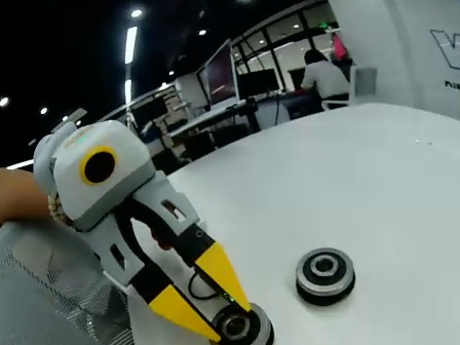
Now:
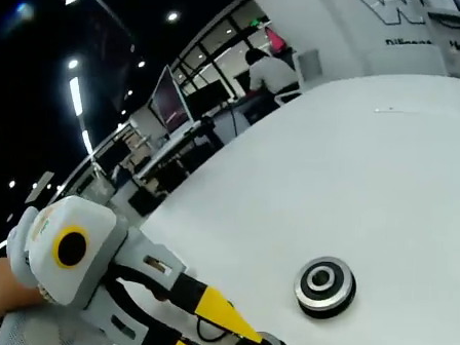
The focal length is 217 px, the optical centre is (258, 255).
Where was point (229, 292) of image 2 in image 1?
[231, 258]
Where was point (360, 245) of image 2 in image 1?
[368, 250]
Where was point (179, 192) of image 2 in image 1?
[206, 159]
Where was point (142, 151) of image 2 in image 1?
[178, 114]
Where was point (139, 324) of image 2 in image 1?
[136, 259]
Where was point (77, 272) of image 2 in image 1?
[95, 191]
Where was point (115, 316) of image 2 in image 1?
[115, 246]
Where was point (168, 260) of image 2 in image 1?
[185, 209]
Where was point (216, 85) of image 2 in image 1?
[268, 73]
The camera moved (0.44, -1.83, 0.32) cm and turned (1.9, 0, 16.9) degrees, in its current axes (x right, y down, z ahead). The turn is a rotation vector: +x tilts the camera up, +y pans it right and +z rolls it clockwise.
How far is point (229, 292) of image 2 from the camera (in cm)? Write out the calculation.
Match in image 1: (231, 258)
Lens distortion: small
Corrected for the turn = (231, 258) rotated by (-1.9, 0, -16.9) degrees = (234, 273)
Parallax in y = 273 - 292 = -19 px
Pixels from centre = 273 - 255 = 18 px
Depth = (focal length · move down - pixels from centre · move ahead) / parallax = (217 · (-1.83) - 18 · 0.32) / (-19) = (-397.11 - 5.76) / (-19) = -402.87 / (-19) = 21.2 cm
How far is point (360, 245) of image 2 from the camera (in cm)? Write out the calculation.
Match in image 1: (368, 250)
Lens distortion: too large to triangulate
Depth ≈ 16.6 cm
